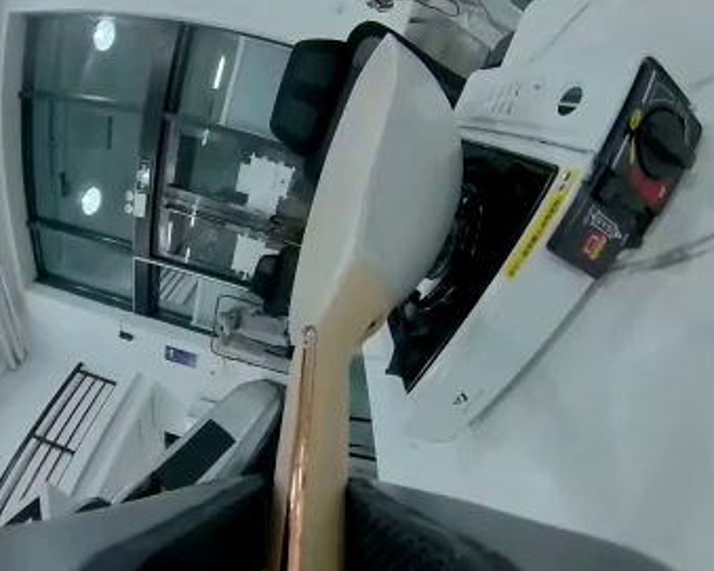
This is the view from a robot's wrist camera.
Need to know how much deeper the spot at pixel 258,342 is than the stove at 571,224. Answer in a sentence.
Answer:
Seen from the camera, the spot at pixel 258,342 lies further off than the stove at 571,224 by about 3.30 m.
What's the as-the-crow-flies distance from the stove at 571,224 to the spot at pixel 57,477? Answer in a sentence.
Answer:
The estimated distance from the spot at pixel 57,477 to the stove at 571,224 is 4.85 m.
I'm trying to figure out if the spot at pixel 449,53 or the spot at pixel 104,344 is closer to the camera. Which? Answer in a sentence.
Answer:
The nearer to the camera, of the spot at pixel 449,53 and the spot at pixel 104,344, is the spot at pixel 449,53.
camera to the spot at pixel 142,89 distance pls
Answer in a sentence.
Answer:
The camera is separated from the spot at pixel 142,89 by 2.45 m.
How much farther than the spot at pixel 447,451 is the spot at pixel 22,336 from the camera? Answer in a sentence.
Answer:
The distance from the camera to the spot at pixel 22,336 minus the distance to the spot at pixel 447,451 comes out to 2.89 m.
